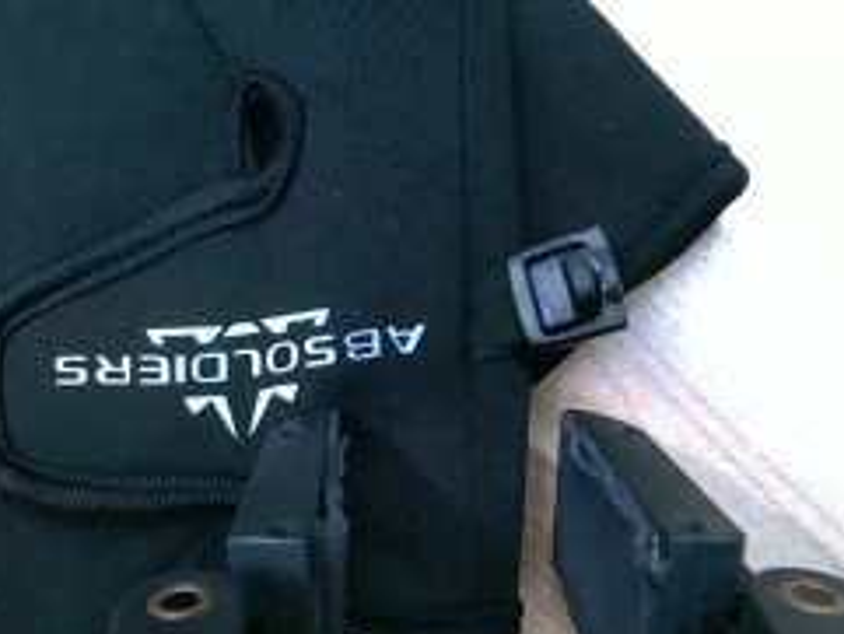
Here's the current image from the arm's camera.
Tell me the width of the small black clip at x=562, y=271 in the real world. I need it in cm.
It measures about 1.3 centimeters.

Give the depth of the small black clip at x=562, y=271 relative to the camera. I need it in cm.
Roughly 8.9 centimeters.

